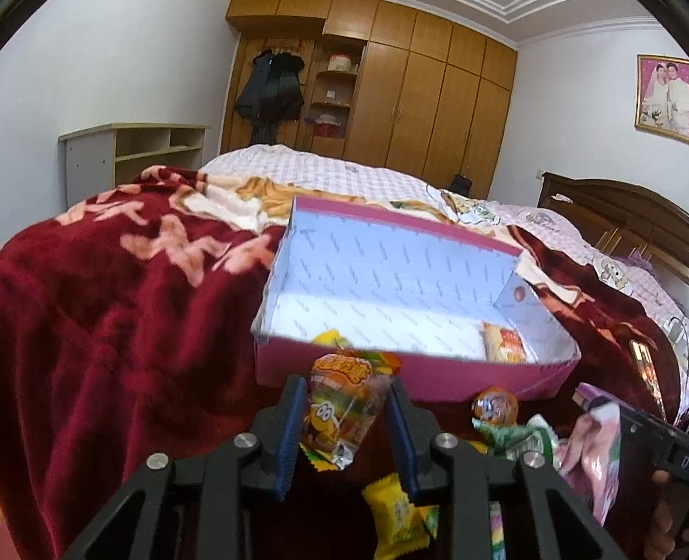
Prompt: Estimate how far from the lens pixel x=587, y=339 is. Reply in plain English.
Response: Relative to the camera, pixel x=587, y=339 sits at a depth of 10.7 in.

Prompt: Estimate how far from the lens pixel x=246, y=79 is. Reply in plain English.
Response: Relative to the camera, pixel x=246, y=79 sits at a depth of 107.5 in.

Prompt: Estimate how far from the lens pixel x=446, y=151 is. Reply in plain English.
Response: Relative to the camera, pixel x=446, y=151 sits at a depth of 106.8 in.

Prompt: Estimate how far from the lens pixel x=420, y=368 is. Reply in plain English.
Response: Relative to the camera, pixel x=420, y=368 sits at a depth of 6.9 in.

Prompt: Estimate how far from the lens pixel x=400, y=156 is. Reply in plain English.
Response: Relative to the camera, pixel x=400, y=156 sits at a depth of 107.9 in.

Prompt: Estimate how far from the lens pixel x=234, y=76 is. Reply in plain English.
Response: Relative to the camera, pixel x=234, y=76 sits at a depth of 105.5 in.

